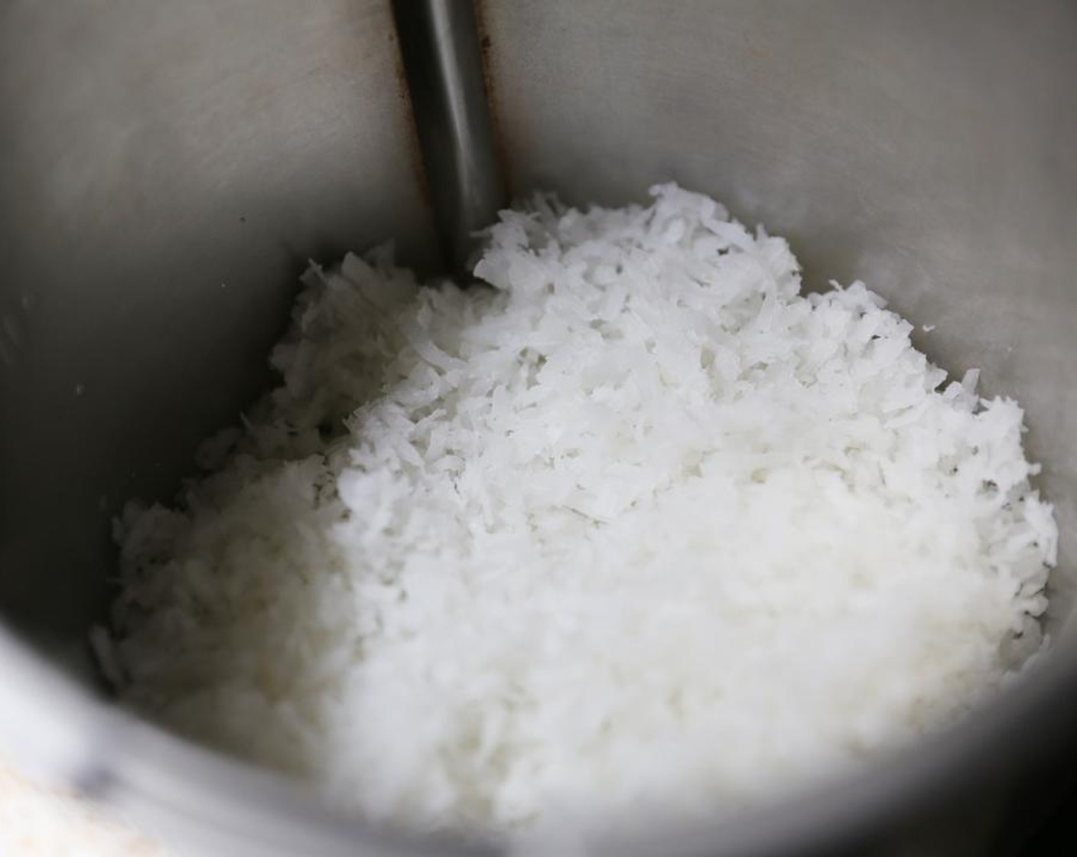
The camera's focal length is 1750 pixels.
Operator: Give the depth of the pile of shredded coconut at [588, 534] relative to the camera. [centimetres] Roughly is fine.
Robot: About 23 centimetres from the camera.
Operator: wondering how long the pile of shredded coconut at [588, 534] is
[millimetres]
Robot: I make the pile of shredded coconut at [588, 534] about 120 millimetres.
